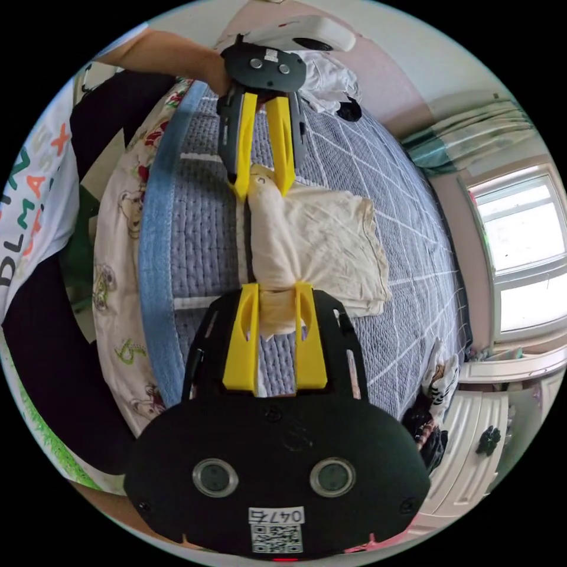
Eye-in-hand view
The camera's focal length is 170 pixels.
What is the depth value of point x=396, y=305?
roughly 34.3 cm
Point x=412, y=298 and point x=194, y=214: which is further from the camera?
point x=412, y=298
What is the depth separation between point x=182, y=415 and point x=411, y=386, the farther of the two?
roughly 31.4 cm
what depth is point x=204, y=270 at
roughly 15.9 cm
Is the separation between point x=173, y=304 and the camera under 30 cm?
yes
